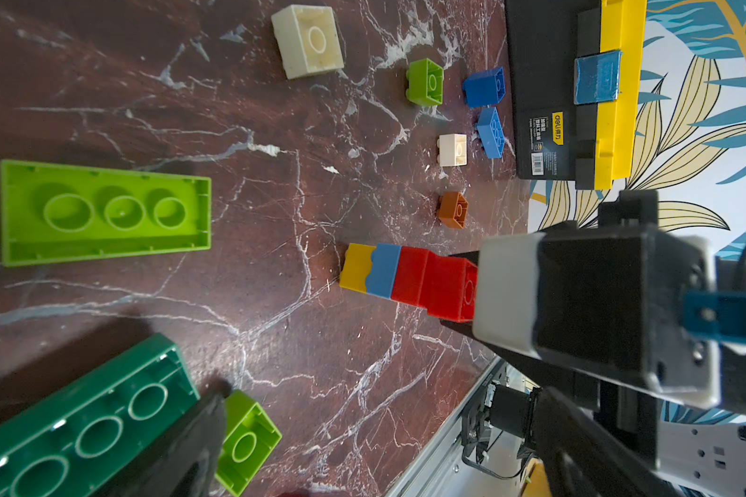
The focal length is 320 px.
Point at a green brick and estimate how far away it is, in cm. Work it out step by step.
Pixel: (75, 213)
Endpoints: (105, 169), (105, 258)
Apparent size = 258 − 169 = 89 px
Actual size ≈ 3.2 cm
Distance from the camera = focal length × actual size ÷ apparent size = 320 × 3.2 ÷ 89 = 11.5 cm
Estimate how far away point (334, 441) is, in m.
0.25
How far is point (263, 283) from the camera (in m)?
0.19
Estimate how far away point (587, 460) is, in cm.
7.3
